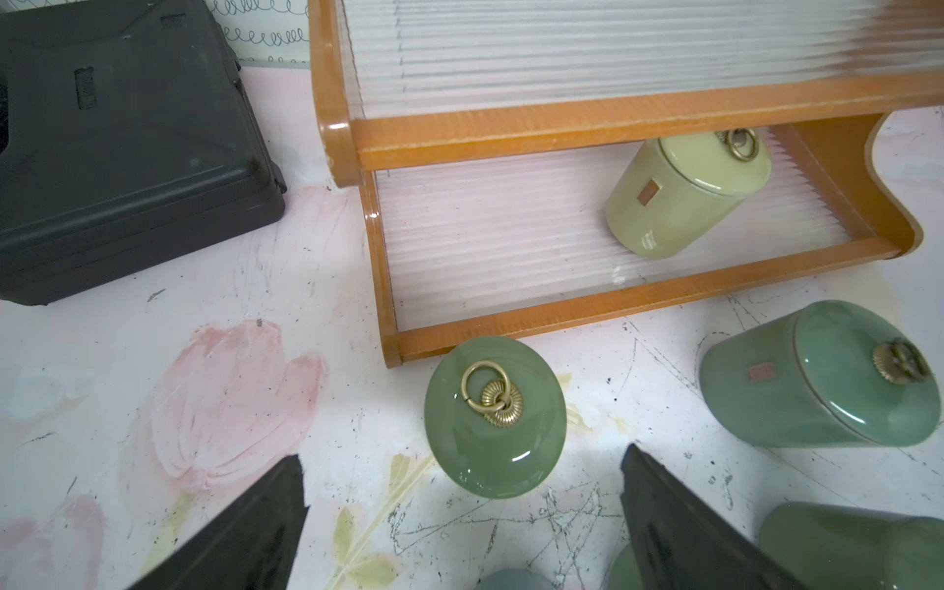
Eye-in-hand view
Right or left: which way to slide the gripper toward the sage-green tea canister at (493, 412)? That's right.
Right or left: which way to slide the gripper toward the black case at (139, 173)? That's left.
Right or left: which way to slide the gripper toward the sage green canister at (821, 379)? That's right.
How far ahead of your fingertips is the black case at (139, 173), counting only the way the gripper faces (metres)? Roughly 0.168 metres ahead of the tips.
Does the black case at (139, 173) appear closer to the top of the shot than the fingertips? Yes.
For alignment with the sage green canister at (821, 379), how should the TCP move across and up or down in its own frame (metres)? Go 0.199 metres right and 0.039 metres down.
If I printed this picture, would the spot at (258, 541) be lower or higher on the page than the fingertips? In the picture, the spot at (258, 541) appears lower than the fingertips.
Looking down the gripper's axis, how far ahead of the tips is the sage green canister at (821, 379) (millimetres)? 81 millimetres from the fingertips.
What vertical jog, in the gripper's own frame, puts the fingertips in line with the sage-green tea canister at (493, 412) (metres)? Shift 0.033 metres down.
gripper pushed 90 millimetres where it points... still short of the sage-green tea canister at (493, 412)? no
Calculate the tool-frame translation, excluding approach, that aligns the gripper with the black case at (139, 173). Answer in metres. It's 0.219 metres left and 0.052 metres up.
